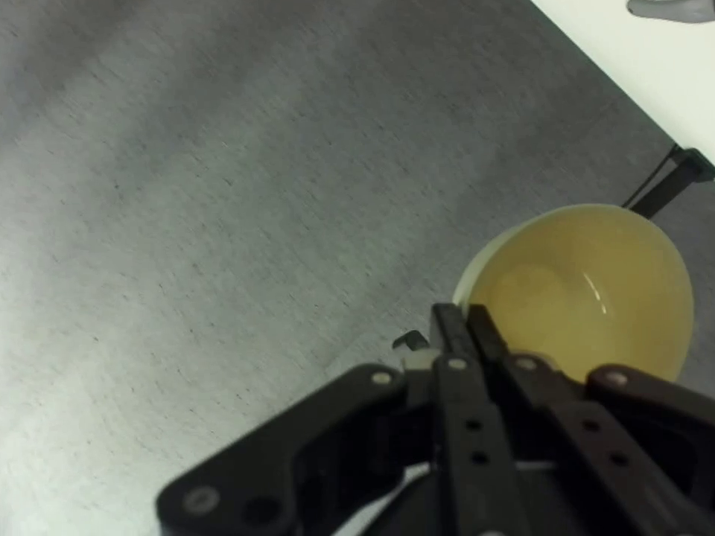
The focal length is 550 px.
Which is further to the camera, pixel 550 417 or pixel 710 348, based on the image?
pixel 710 348

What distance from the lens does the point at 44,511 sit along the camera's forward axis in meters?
1.17

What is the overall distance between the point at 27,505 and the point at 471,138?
1.21 meters

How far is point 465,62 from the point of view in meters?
1.04

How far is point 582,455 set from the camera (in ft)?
0.29

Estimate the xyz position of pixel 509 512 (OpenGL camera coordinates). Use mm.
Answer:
(21, -33, -74)

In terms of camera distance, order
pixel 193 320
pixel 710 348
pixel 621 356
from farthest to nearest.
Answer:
pixel 193 320
pixel 710 348
pixel 621 356

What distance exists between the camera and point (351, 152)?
107.1cm

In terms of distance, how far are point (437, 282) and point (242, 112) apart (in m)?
0.52

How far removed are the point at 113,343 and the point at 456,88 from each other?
867 millimetres

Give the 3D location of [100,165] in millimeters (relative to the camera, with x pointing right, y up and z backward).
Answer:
(-535, 214, -1138)

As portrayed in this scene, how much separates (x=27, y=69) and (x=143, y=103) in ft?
0.88

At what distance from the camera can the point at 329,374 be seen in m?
1.08

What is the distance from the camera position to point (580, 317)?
19.2 cm

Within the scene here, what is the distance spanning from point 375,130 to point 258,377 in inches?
21.39

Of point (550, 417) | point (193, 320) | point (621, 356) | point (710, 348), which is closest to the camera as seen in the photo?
point (550, 417)

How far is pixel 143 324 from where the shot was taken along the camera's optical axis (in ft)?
3.72

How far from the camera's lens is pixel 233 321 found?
1.11 meters

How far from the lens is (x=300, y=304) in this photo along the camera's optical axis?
109.1 cm

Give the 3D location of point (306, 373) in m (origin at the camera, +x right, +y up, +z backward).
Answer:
(-0.102, -0.211, -1.090)

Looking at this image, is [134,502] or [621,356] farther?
[134,502]

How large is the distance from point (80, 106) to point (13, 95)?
0.15m
